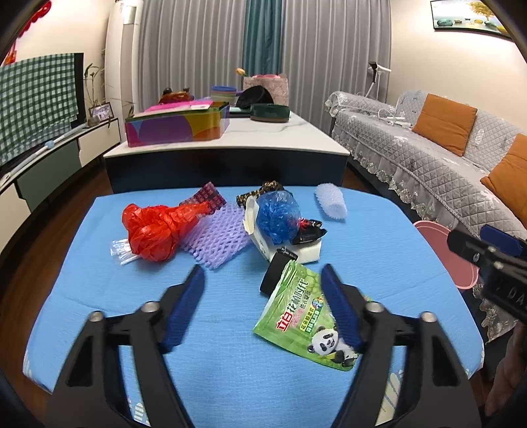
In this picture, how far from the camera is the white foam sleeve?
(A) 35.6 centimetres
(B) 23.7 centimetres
(A) 35.6 centimetres
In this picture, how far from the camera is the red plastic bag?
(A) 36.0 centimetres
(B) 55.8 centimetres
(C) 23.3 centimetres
(C) 23.3 centimetres
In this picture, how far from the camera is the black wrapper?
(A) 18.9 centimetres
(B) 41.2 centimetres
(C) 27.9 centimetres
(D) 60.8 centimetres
(C) 27.9 centimetres
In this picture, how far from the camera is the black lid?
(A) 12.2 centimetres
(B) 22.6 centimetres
(B) 22.6 centimetres
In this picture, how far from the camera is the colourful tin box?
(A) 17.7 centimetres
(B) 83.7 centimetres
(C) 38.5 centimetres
(C) 38.5 centimetres
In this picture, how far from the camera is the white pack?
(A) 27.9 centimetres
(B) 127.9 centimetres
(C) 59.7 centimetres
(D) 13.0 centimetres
(A) 27.9 centimetres
